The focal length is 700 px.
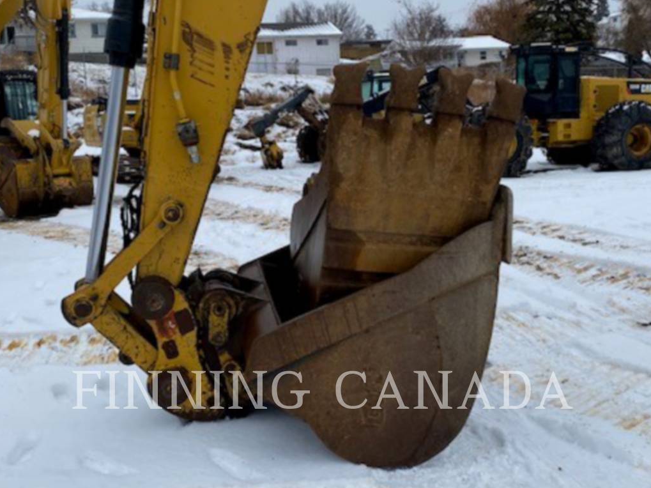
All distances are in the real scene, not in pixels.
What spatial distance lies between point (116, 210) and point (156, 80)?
767 centimetres

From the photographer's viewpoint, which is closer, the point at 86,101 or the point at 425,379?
the point at 425,379

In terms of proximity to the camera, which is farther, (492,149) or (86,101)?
(86,101)

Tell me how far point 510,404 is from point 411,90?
65.0 inches

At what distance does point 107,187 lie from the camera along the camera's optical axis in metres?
2.77

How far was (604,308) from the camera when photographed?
4981 millimetres

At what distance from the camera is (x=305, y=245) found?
3.13 meters

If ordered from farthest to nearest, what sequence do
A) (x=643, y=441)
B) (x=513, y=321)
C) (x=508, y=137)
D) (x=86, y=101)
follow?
(x=86, y=101)
(x=513, y=321)
(x=643, y=441)
(x=508, y=137)

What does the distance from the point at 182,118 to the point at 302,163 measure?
13.5 m

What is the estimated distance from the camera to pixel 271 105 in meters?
26.4

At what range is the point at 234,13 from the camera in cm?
262

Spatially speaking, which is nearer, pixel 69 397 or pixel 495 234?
pixel 495 234

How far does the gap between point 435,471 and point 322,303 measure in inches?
29.9

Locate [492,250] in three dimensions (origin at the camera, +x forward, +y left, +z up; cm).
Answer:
(264, -62, -2)

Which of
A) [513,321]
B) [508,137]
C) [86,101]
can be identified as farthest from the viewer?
[86,101]

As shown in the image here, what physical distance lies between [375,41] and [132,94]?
4255 centimetres

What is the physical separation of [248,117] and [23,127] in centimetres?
1393

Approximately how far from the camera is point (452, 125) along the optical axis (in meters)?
2.55

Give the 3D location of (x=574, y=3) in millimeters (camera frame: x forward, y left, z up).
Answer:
(34279, -12288, 11874)

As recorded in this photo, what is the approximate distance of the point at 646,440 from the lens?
305 centimetres

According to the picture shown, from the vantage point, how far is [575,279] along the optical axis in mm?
5723

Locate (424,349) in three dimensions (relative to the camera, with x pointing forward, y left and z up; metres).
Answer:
(2.63, -0.37, -0.39)

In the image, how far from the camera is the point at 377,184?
8.44 ft
